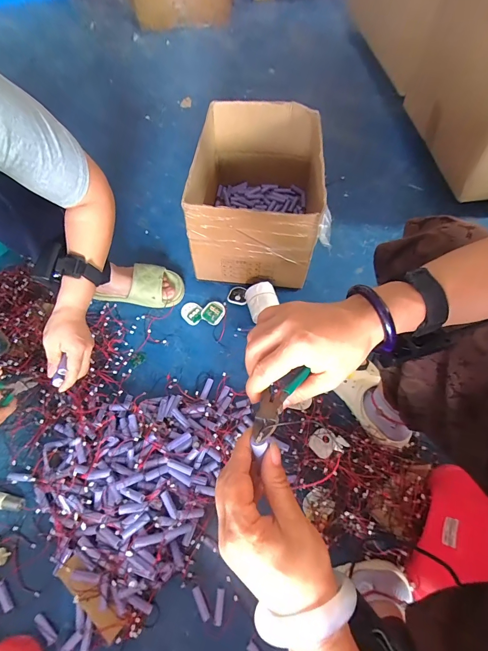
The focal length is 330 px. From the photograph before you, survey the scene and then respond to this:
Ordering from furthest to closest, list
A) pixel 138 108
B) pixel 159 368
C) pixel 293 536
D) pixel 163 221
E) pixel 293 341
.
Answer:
pixel 138 108 → pixel 163 221 → pixel 159 368 → pixel 293 341 → pixel 293 536

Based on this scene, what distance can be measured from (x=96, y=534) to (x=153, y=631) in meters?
0.183

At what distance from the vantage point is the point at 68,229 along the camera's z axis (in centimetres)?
52.9

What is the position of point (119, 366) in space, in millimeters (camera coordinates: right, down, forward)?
(-286, 94, 748)

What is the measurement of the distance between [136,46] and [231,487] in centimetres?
160.0

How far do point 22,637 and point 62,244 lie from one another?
2.162ft

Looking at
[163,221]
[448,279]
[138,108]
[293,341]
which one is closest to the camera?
[293,341]

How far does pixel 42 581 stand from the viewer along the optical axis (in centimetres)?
58.2

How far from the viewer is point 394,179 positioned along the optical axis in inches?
39.86

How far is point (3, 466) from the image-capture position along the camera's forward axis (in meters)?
0.664

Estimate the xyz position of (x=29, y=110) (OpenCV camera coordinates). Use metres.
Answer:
(-0.257, -0.257, 0.390)

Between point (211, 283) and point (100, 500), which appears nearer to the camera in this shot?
point (100, 500)

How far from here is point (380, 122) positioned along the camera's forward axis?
1.106 metres

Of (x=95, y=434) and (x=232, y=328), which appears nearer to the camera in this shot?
(x=95, y=434)

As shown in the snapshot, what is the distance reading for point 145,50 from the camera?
1212mm

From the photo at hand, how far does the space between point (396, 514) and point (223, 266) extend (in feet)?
2.005

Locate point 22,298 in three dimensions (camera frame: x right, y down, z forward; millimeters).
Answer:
(-551, -67, 811)

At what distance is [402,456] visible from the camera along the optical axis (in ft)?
2.112

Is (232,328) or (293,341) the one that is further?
(232,328)

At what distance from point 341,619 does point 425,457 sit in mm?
555

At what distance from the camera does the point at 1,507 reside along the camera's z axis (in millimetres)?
616

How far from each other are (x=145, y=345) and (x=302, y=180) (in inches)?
25.40

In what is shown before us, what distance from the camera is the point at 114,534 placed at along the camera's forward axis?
1.873 feet
